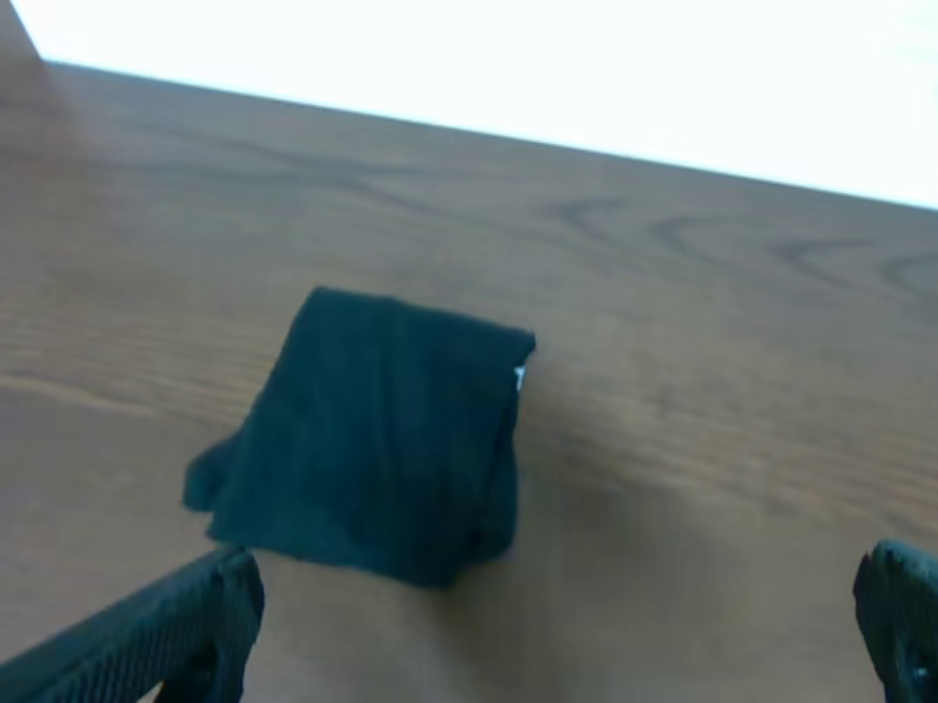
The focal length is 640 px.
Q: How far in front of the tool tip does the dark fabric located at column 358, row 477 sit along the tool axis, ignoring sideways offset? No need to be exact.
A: 21 centimetres
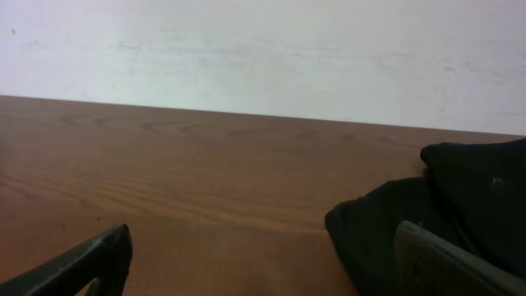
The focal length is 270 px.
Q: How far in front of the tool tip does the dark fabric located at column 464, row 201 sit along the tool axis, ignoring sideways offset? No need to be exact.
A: 20 centimetres
